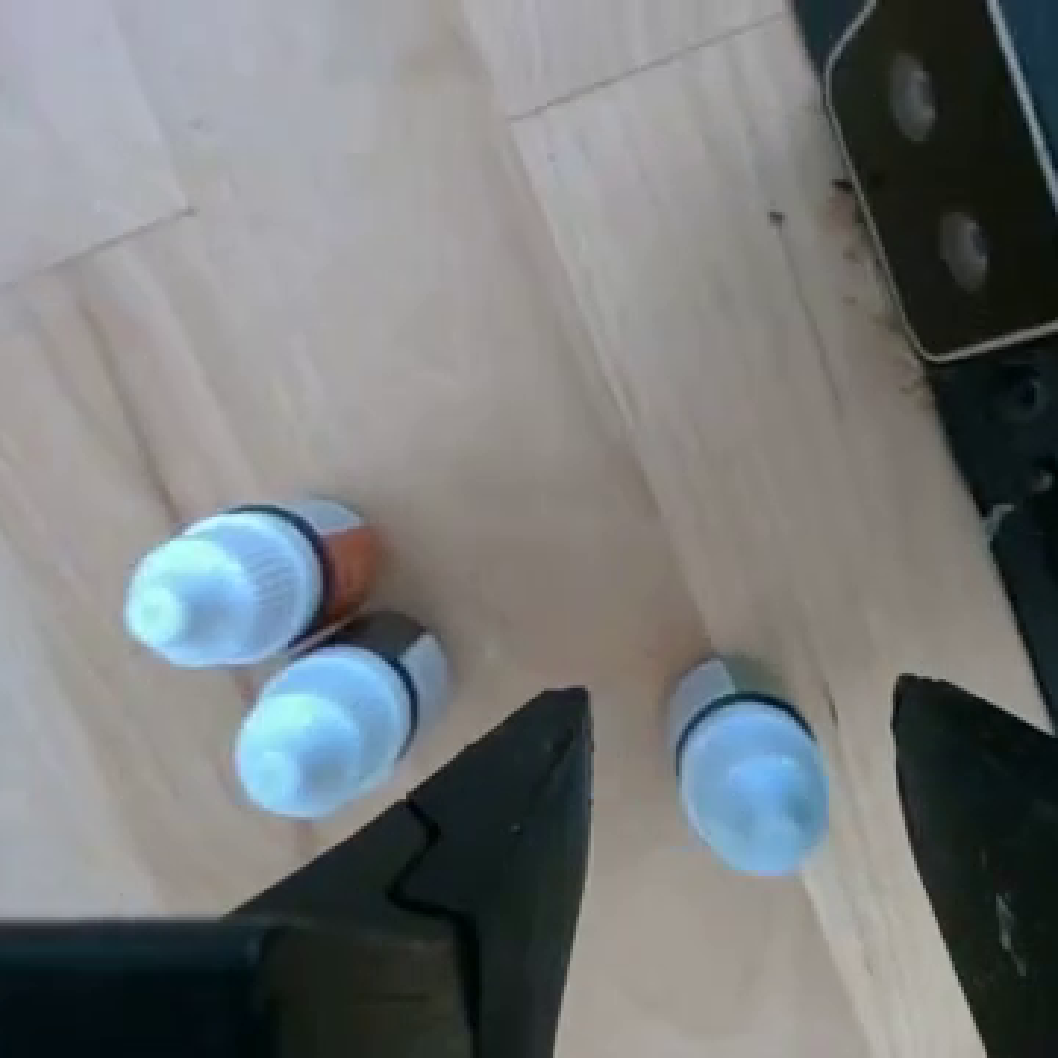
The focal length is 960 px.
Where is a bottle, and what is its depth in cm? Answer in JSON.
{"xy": [251, 583], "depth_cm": 10.2}
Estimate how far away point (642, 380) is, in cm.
14.1
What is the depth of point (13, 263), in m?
0.14
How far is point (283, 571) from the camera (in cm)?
10.9
